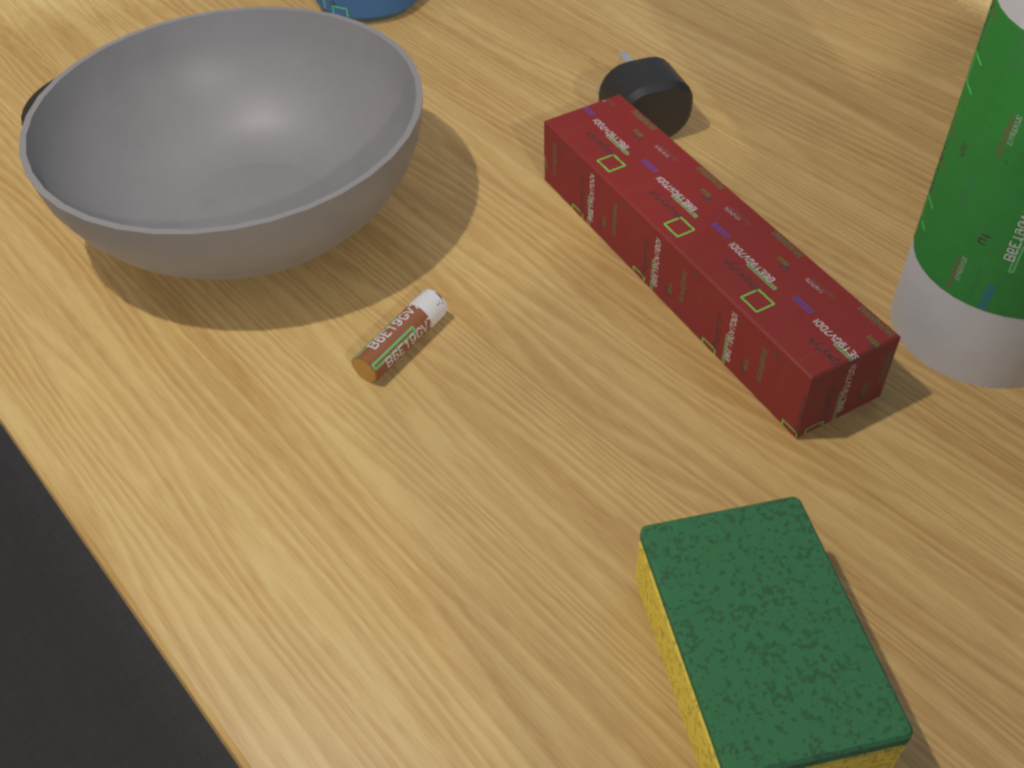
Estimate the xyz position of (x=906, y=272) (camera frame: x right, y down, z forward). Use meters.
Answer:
(0.168, -0.047, 0.442)

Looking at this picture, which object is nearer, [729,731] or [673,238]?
[729,731]

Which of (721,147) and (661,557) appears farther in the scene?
(721,147)

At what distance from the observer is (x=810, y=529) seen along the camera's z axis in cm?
35.0

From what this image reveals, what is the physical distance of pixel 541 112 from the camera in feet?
1.897

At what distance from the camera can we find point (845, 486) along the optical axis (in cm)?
40.2

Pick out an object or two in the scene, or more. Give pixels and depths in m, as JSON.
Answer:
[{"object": "box", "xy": [719, 266], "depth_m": 0.434}, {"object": "battery", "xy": [399, 336], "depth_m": 0.446}]

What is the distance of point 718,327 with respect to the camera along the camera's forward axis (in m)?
0.437

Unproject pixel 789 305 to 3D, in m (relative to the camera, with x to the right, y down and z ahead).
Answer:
(0.112, -0.032, 0.417)

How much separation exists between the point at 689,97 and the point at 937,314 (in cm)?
18.6

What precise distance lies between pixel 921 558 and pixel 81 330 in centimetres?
36.9

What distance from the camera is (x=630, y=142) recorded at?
494mm

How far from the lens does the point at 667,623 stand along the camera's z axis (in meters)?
0.337

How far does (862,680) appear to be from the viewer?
1.028 feet

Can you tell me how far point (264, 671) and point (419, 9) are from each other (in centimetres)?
45.3

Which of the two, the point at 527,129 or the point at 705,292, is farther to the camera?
the point at 527,129

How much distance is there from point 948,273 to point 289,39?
34.9 cm

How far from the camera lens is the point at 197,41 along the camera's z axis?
54.3 cm
